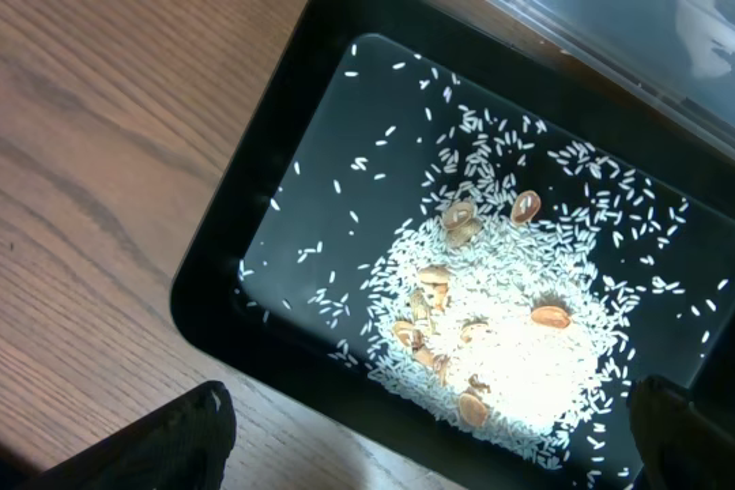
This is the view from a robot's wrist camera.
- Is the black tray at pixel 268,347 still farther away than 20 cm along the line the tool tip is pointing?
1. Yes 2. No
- 2
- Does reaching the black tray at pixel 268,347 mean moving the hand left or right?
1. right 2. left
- 2
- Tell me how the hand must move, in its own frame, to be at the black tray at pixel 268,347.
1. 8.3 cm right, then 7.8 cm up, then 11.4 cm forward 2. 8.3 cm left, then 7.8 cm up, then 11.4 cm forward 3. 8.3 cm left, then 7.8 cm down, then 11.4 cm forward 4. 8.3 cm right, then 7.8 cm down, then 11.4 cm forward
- 3
